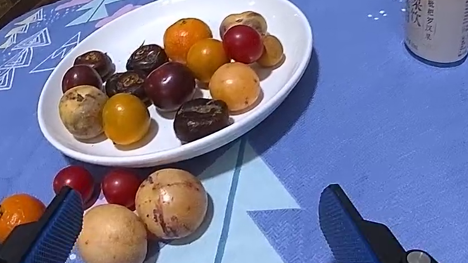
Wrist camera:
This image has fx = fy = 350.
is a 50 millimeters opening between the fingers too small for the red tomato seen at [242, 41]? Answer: No
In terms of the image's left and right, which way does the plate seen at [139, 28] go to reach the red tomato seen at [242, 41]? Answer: Right
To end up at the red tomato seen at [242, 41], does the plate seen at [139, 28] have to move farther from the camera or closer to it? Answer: Closer
